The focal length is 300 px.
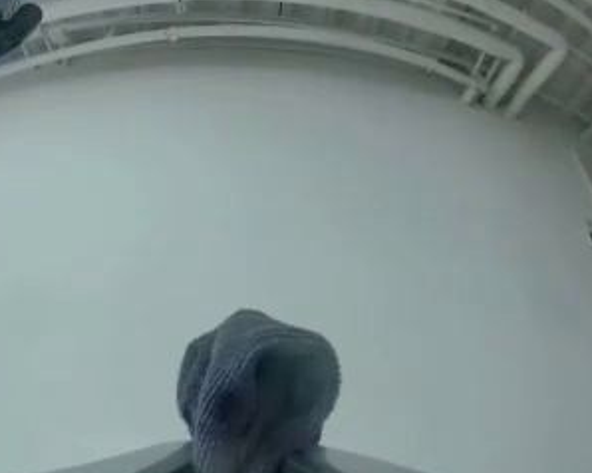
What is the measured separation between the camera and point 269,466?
0.257 feet

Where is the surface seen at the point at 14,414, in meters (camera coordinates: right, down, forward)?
(-0.652, 0.397, 0.425)

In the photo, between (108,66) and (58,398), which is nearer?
(58,398)

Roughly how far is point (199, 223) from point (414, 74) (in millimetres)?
1302

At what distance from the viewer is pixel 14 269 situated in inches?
23.85

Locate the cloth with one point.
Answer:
(255, 394)

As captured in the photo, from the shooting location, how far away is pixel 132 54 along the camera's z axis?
117.4cm

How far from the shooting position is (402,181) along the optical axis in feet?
3.287

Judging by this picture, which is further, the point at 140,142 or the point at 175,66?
the point at 175,66

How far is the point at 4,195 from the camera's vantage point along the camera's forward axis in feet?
2.348

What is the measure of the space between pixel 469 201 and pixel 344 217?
0.504 meters

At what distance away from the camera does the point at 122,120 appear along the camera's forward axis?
3.103 feet

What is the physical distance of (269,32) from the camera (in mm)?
1106

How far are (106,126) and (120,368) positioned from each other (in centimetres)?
84.1

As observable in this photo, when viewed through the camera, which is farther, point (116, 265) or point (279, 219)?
point (279, 219)

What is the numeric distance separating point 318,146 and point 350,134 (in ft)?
0.479

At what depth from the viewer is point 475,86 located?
4.332 feet

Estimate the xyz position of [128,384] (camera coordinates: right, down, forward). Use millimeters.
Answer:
(-365, 320, 534)
